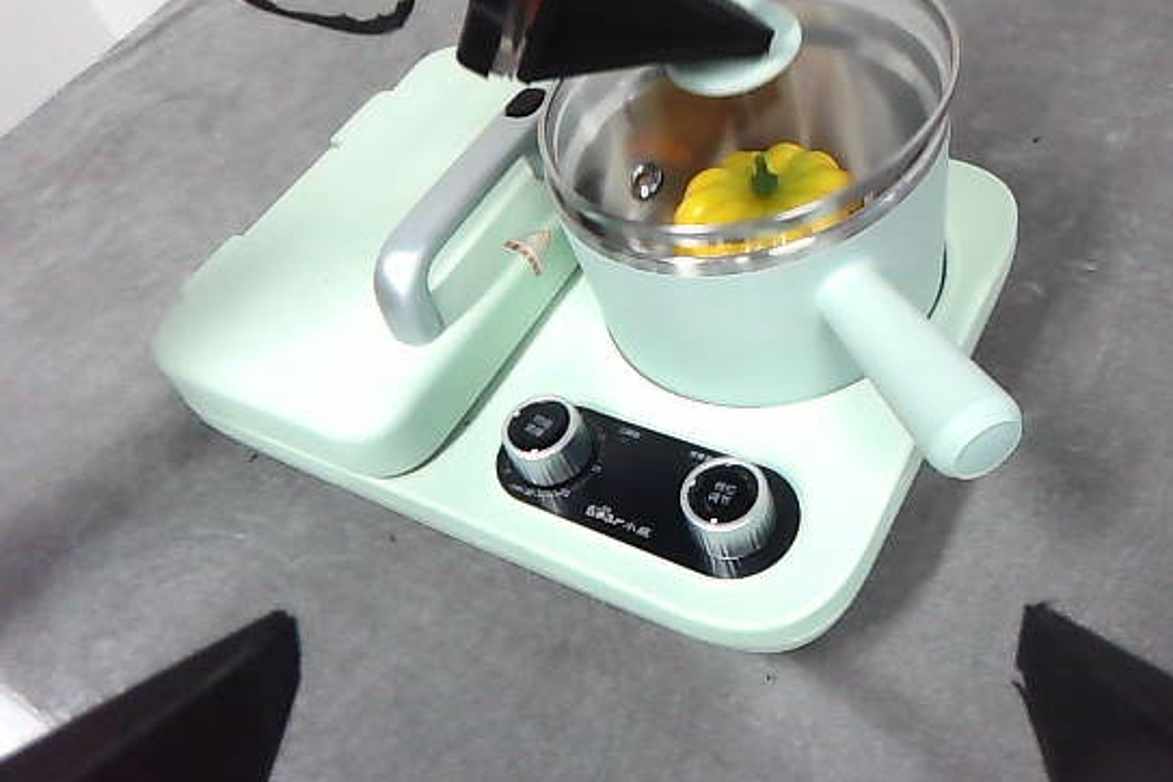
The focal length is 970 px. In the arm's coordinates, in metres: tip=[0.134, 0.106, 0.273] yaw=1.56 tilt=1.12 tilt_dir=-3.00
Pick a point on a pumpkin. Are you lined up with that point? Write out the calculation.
Pumpkin: pixel (763, 186)
Where the gripper would land if lowered straight down: below the picture
Error right in the picture ~ 0.004 m
Error up in the picture ~ 0.266 m
Picture right, in the arm's axes = (cos(yaw), sin(yaw)) = (cos(1.56), sin(1.56)) = (0.011, 1.000)
Picture up, in the arm's axes = (-sin(yaw), cos(yaw)) = (-1.000, 0.011)
Move = error right * picture right + error up * picture up = 0.004 * (0.011, 1.000) + 0.266 * (-1.000, 0.011) = (-0.266, 0.007) m
New position = tip + move = (0.134, 0.106) + (-0.266, 0.007) = (-0.132, 0.113) m
Length of the move = sqrt((-0.266)**2 + 0.007**2) = 0.266 m
Lined up (within 0.02 m)? 0.266 >= 0.02, so no
